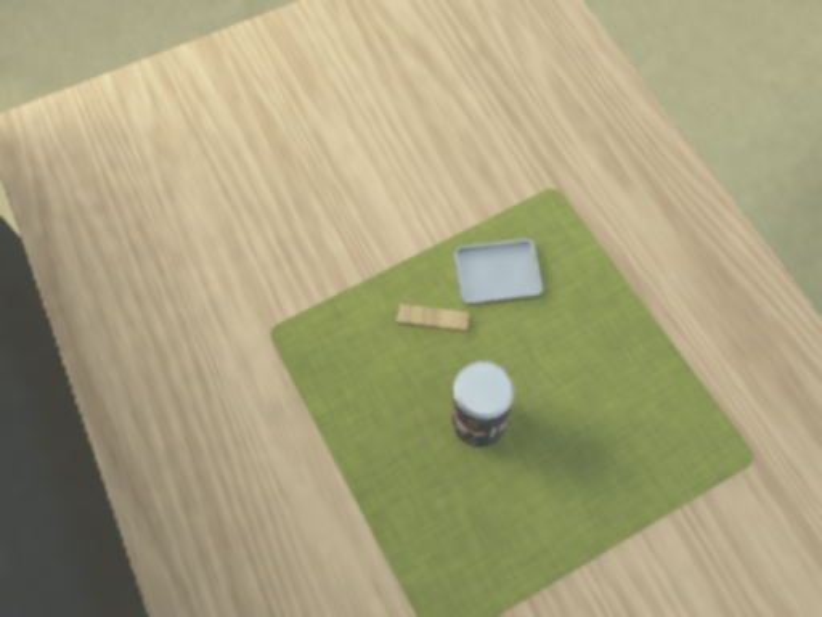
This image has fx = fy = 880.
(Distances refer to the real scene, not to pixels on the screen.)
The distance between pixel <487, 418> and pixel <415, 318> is 21.3 centimetres.
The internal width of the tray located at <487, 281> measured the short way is 7.7 centimetres.
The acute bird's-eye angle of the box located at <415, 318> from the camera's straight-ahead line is 79°.
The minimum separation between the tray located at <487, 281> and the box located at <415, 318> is 1.3 centimetres.
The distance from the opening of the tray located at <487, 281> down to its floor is 1.0 centimetres.
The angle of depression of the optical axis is 65°.
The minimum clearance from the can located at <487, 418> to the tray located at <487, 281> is 12.2 centimetres.
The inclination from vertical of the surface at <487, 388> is 90°.
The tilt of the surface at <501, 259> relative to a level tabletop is 0°.
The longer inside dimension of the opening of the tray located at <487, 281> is 9.9 centimetres.
